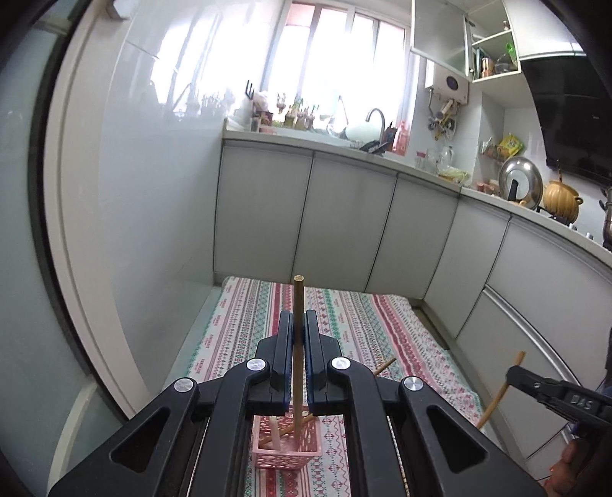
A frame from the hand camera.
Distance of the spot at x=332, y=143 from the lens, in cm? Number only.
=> 142.6
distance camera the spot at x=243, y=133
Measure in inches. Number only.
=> 34.6
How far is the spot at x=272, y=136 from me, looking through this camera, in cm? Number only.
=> 88.9
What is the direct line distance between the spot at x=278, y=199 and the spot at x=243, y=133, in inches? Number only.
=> 13.3
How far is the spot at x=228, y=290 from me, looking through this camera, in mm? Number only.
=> 636
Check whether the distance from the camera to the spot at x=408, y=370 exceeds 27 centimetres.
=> Yes
